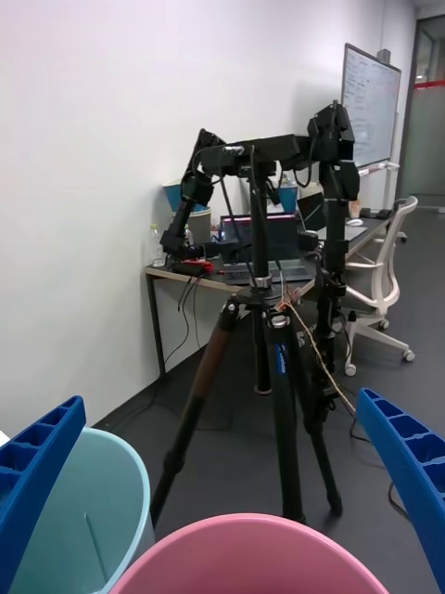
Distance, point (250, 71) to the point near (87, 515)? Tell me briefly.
They're about 2.42 meters apart.
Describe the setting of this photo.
It is an indoor office or lab space with white walls, a dark floor, a desk and a whiteboard.
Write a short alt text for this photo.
A black tripod holding two robotic arms stands in front of an office desk, with a pink and a pale blue-green container in the foreground.
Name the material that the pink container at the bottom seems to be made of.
Smooth plastic
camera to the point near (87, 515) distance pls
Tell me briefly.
That's 0.34 meters.
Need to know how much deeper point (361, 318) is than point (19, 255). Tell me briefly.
Roughly 1.03 meters.
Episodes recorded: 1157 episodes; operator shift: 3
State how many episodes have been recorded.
1157 episodes have been recorded.
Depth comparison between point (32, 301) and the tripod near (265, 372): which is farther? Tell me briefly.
Point (32, 301) sits farther back.
